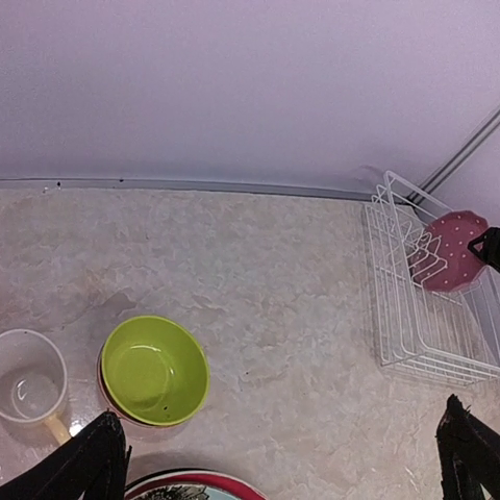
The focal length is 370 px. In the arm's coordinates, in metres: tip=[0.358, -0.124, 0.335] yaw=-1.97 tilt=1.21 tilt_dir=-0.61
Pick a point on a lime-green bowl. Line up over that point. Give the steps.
Lime-green bowl: at (155, 370)
Going straight down, the gripper lands at: (139, 479)
Gap right in the image ≈ 0.003 m
Gap up in the image ≈ 0.121 m
Image right, in the arm's axes = (cos(yaw), sin(yaw)) = (cos(-1.97), sin(-1.97)) = (-0.389, -0.921)
Image up, in the arm's axes = (-sin(yaw), cos(yaw)) = (0.921, -0.389)
Move = gap right · image right + gap up · image up = 0.003 · (-0.389, -0.921) + 0.121 · (0.921, -0.389) = (0.110, -0.050) m
New position = tip + move = (0.358, -0.124) + (0.110, -0.050) = (0.468, -0.174) m
Length of the move = √(0.110² + (-0.050)²) = 0.121 m
Lined up already (within 0.02 m)? 0.121 ≥ 0.02, so no
